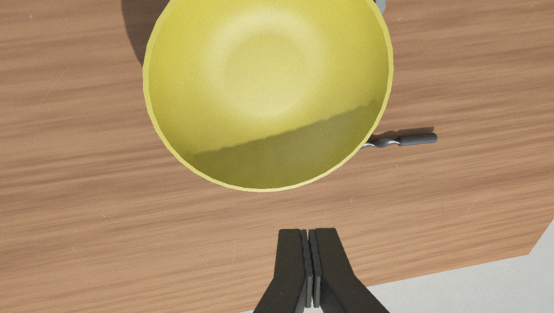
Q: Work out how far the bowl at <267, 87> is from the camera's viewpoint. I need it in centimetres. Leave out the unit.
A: 21.8
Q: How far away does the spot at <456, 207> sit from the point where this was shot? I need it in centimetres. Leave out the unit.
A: 34.6
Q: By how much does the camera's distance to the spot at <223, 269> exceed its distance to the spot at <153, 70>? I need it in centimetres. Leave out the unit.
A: 17.9
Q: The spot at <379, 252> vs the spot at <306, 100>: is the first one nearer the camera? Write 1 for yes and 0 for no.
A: 0
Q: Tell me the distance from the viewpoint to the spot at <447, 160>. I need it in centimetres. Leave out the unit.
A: 29.9
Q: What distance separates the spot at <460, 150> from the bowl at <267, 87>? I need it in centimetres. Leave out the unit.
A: 21.1
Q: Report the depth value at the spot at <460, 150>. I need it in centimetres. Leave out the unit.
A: 29.3
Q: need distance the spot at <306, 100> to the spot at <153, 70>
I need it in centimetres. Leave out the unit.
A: 11.2
